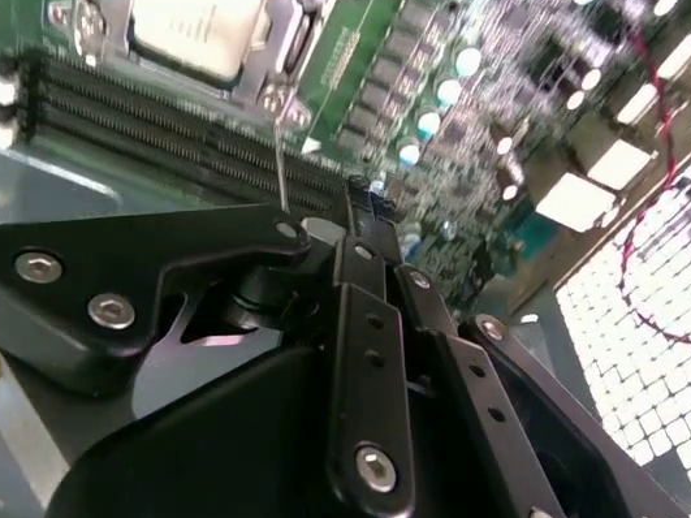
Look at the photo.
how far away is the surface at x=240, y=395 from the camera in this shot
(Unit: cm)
That's 7.3 centimeters.
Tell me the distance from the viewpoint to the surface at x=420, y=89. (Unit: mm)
The camera is 193 millimeters from the surface at x=420, y=89.
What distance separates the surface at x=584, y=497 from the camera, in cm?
Depth: 8.9 centimeters.
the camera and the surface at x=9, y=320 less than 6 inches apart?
Yes
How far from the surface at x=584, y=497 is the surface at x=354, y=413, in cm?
4.9 centimeters or so.
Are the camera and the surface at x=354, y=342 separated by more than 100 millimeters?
No
